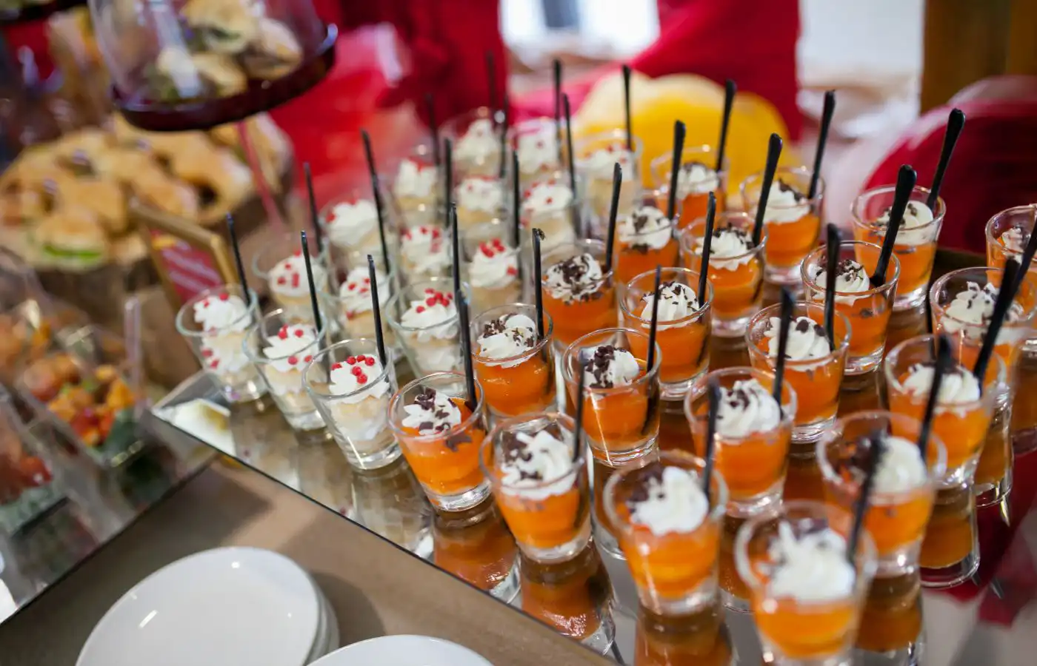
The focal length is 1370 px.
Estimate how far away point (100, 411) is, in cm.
79.9
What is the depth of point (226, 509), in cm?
78.6
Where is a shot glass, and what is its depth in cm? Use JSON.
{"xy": [889, 482], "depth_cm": 53.5}
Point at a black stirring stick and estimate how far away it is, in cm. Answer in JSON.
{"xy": [376, 197], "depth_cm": 74.2}
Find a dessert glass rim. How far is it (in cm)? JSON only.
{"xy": [783, 513], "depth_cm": 53.3}
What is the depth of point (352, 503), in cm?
66.1
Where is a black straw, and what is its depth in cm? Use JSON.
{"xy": [831, 282], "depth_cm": 58.2}
